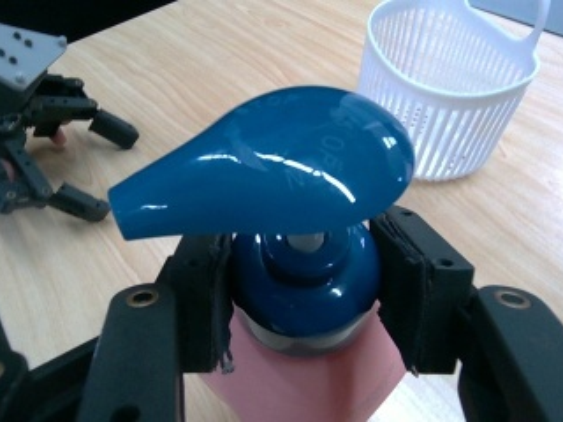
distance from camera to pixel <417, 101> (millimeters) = 246
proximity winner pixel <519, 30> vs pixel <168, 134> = pixel <168, 134>
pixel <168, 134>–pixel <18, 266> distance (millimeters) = 169
